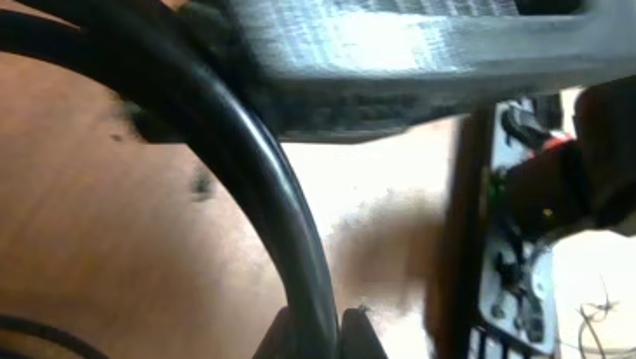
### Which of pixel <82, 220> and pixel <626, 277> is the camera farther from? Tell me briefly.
pixel <626, 277>

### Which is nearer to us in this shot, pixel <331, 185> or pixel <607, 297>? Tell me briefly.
Looks like pixel <331, 185>.

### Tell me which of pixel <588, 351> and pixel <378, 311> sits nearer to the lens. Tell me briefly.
Closer: pixel <378, 311>

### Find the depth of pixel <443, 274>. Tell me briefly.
38.9 centimetres.

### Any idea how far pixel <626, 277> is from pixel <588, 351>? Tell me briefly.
About 45.1 centimetres.

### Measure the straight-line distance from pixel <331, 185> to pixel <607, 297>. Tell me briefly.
Around 181.9 centimetres, point to point.

